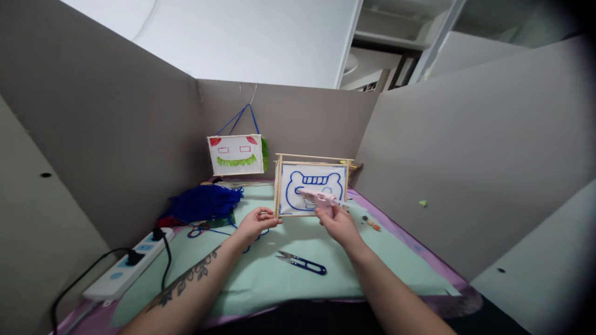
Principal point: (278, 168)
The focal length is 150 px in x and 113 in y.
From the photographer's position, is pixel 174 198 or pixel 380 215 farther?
pixel 380 215

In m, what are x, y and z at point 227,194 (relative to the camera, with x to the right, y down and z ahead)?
(-0.181, 0.124, 0.517)

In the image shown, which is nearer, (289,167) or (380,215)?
(289,167)

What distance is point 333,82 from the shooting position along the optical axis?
1961mm

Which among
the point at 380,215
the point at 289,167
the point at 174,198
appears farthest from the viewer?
the point at 380,215

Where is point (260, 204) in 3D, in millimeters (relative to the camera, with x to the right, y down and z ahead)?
(-74, 200, 596)

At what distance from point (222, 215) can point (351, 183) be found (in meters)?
0.658

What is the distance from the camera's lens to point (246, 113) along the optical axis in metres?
0.638

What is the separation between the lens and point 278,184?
399 mm

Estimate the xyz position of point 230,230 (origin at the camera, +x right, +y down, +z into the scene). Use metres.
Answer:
(-0.147, 0.250, 0.440)

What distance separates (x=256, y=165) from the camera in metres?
0.562

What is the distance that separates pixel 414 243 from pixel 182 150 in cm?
92.6

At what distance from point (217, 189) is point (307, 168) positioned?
33.7 cm

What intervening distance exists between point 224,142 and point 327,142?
668mm

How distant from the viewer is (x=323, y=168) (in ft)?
1.364

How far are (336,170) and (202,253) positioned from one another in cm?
44.9

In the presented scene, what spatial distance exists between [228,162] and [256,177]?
0.295 metres

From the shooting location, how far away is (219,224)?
45.5cm

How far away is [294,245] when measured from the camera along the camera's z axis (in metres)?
0.403

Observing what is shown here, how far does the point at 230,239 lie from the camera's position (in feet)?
1.062

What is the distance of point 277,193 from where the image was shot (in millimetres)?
398

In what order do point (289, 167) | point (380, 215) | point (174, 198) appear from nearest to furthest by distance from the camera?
point (289, 167), point (174, 198), point (380, 215)

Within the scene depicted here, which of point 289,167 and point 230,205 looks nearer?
point 289,167
